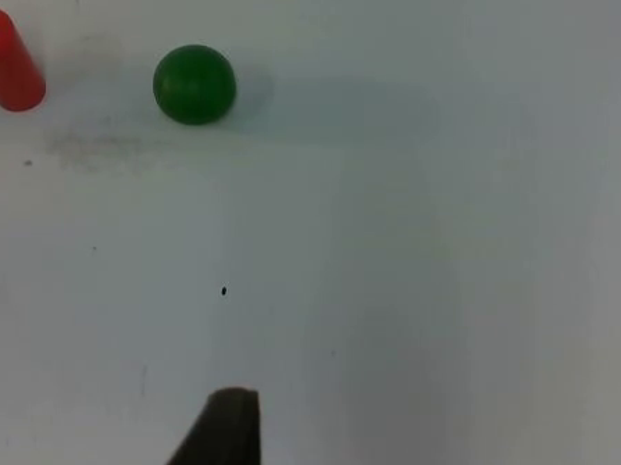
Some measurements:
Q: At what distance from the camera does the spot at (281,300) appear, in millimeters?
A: 437 mm
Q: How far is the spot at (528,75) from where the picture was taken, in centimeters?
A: 49.0 cm
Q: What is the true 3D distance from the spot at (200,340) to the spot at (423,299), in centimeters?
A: 11.6 cm
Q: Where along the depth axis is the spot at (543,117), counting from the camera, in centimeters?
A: 48.0 cm
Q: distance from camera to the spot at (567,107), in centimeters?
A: 48.3 cm
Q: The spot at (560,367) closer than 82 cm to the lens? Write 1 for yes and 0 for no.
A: 1
